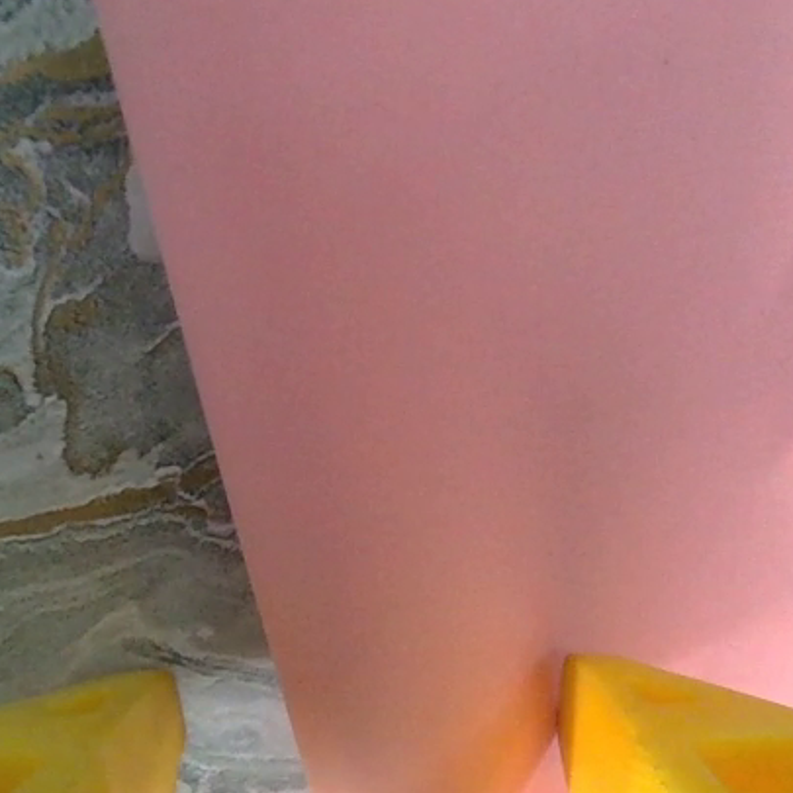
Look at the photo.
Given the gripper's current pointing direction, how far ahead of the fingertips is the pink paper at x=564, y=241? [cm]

Something like 1.1 centimetres.

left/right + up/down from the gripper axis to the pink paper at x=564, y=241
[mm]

The in-plane displacement from the gripper axis to the pink paper at x=564, y=241 amounts to 21 millimetres right and 53 millimetres up.

